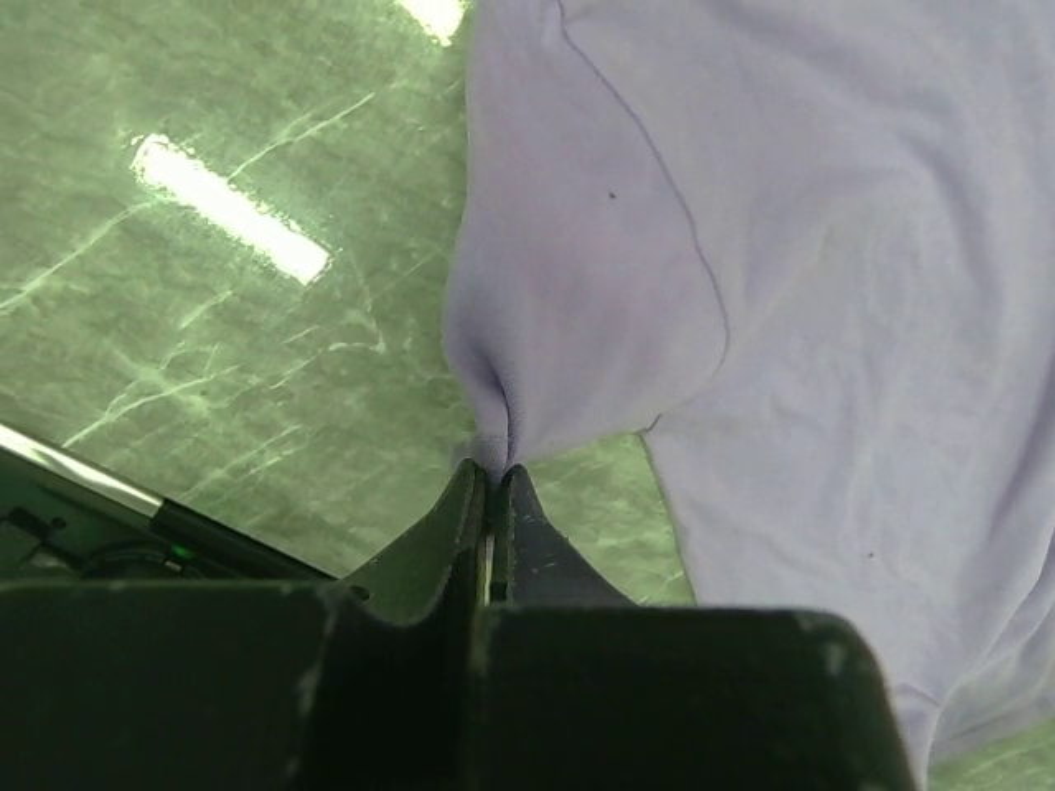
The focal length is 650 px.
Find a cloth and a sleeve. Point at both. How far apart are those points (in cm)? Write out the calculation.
Cloth: pixel (755, 239), depth: about 29.8 cm
Sleeve: pixel (584, 325), depth: about 29.2 cm
Difference across the image: about 9.0 cm
Depth difference = 29.8 - 29.2 = 0.6 cm
Distance = sqrt(difference across the image^2 + depth difference^2) = sqrt(9.0^2 + 0.6^2) = 9.0 cm
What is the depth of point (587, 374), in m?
0.300
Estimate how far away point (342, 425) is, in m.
0.300
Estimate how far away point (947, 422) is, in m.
0.363
